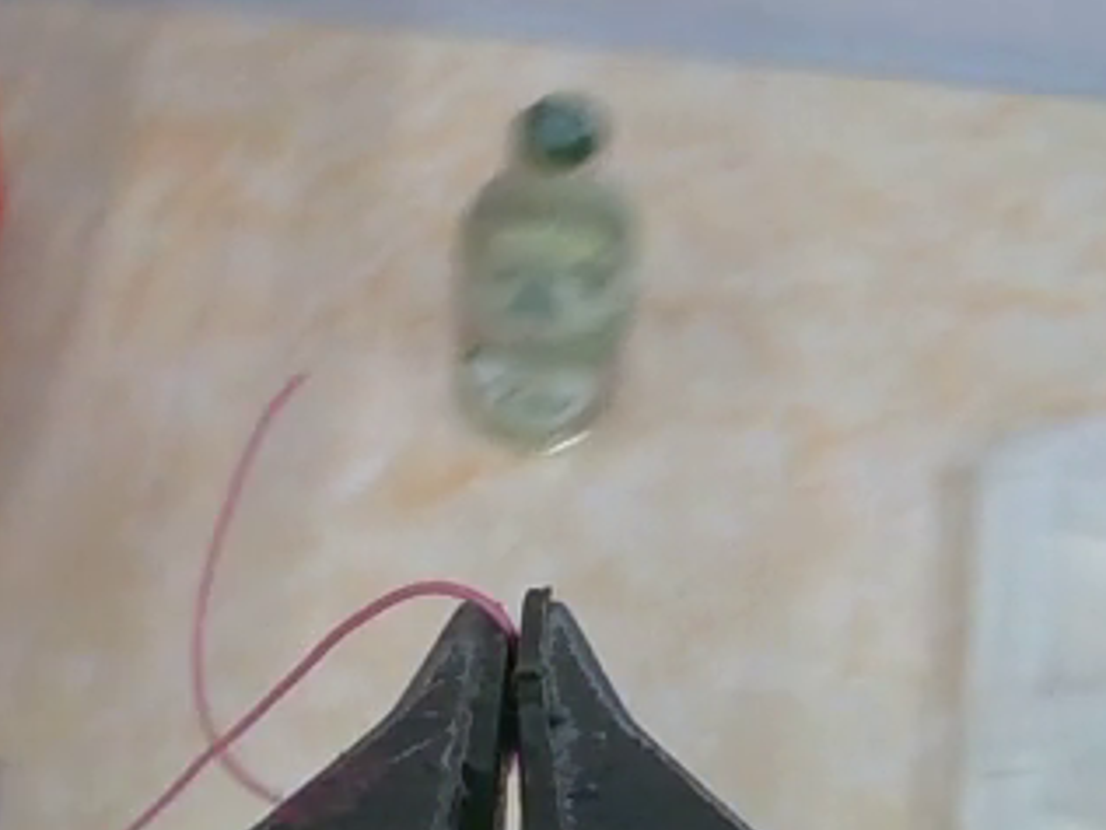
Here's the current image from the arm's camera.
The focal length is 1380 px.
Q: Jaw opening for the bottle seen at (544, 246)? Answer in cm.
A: 6.2 cm
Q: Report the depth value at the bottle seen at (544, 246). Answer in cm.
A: 46.8 cm
